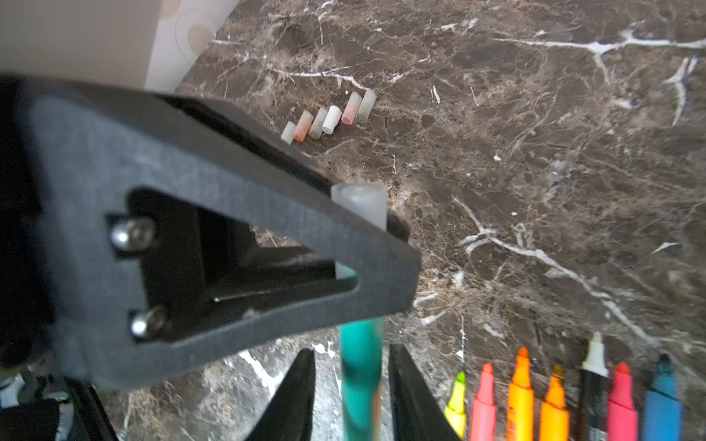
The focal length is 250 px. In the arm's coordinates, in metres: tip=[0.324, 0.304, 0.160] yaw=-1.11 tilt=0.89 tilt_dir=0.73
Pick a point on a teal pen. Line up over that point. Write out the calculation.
Teal pen: at (360, 381)
Going straight down, the gripper lands at: (353, 360)
Gap right in the image ≈ 0.006 m
Gap up in the image ≈ -0.005 m
Image right, in the arm's axes = (cos(yaw), sin(yaw)) = (cos(-1.11), sin(-1.11)) = (0.445, -0.896)
Image up, in the arm's axes = (-sin(yaw), cos(yaw)) = (0.896, 0.445)
Move = gap right × image right + gap up × image up = 0.006 × (0.445, -0.896) + (-0.005) × (0.896, 0.445) = (-0.002, -0.008) m
Target = tip + move = (0.324, 0.304) + (-0.002, -0.008) = (0.322, 0.296) m
Distance to move = √((-0.002)² + (-0.008)²) = 0.008 m
Already lined up (within 0.02 m)? 0.008 < 0.02, so yes
